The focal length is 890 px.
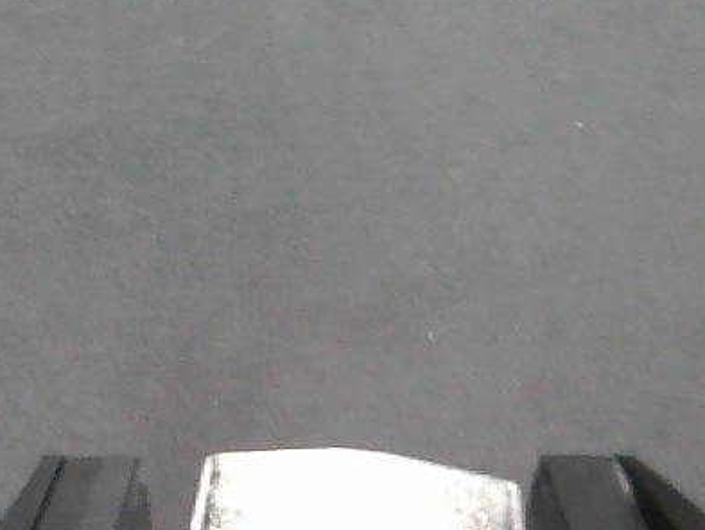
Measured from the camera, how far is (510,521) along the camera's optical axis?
132 millimetres

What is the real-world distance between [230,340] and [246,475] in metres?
0.303

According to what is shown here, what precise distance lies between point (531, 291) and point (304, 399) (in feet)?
0.466

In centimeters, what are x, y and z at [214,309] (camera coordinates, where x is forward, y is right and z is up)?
(44.5, -7.0, -2.3)

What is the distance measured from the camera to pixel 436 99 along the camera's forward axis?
59.1 cm

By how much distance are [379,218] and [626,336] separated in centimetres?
14.8

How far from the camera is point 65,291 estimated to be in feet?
1.458

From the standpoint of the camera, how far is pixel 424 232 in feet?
1.637

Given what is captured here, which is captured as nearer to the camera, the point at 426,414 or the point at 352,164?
the point at 426,414

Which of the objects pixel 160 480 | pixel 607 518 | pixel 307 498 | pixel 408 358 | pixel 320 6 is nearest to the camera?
pixel 607 518

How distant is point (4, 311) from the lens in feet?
1.413

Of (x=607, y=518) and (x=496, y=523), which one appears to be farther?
(x=496, y=523)

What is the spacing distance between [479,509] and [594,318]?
0.345 m

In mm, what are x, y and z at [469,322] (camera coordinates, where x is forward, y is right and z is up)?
(454, 60, -29)

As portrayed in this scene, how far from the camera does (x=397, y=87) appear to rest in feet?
1.960

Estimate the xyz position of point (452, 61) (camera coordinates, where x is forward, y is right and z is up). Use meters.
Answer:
(0.625, 0.070, 0.142)

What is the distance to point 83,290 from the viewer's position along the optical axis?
446mm

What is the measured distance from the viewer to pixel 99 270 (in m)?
0.457

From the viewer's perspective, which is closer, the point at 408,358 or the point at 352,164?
the point at 408,358

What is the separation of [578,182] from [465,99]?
100 mm

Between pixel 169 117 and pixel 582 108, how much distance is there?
27.1 centimetres

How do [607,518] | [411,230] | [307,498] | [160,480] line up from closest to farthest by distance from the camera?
[607,518], [307,498], [160,480], [411,230]

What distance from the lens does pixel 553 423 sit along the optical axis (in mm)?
412
